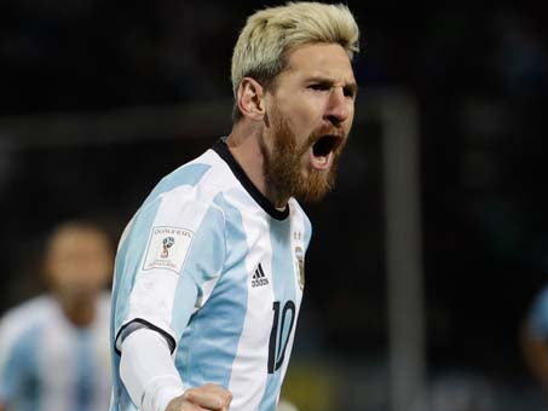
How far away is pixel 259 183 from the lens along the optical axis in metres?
6.84

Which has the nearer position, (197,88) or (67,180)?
(67,180)

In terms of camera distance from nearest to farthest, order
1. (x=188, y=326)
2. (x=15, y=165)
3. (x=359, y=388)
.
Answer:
1. (x=188, y=326)
2. (x=359, y=388)
3. (x=15, y=165)

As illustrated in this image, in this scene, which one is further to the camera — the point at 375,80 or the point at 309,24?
the point at 375,80

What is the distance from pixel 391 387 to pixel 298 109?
15.0m

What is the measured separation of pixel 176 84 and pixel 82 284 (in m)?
16.1

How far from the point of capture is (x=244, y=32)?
6856 millimetres

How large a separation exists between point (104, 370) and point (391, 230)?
8.85m

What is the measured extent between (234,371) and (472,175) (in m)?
19.6

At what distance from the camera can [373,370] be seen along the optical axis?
21735 mm

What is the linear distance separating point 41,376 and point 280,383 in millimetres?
6834

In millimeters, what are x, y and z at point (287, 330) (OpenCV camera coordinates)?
(29, 274, 6827)

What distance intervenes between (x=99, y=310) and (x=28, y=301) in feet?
32.8

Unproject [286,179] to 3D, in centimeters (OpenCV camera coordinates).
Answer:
(3, -6, 676)

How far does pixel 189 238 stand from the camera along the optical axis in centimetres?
627

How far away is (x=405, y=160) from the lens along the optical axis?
900 inches

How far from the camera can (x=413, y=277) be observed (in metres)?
22.4

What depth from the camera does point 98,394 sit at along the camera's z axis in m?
13.7

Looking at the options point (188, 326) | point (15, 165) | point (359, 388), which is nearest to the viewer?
point (188, 326)

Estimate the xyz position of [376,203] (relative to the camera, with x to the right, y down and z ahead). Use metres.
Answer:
(0.74, -0.01, 22.52)

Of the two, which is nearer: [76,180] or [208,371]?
[208,371]

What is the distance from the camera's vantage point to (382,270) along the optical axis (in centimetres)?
2222

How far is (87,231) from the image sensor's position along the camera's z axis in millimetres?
13610
